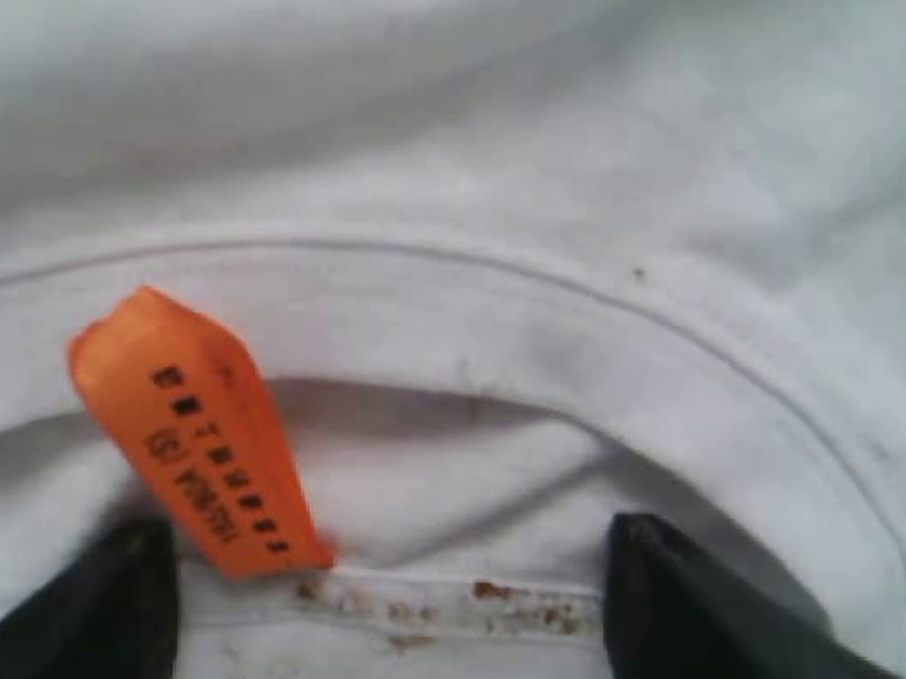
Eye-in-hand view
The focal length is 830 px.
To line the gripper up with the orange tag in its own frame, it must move 1 in up.
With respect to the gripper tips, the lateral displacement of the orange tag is 1 in to the left.
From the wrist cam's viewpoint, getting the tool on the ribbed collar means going up.
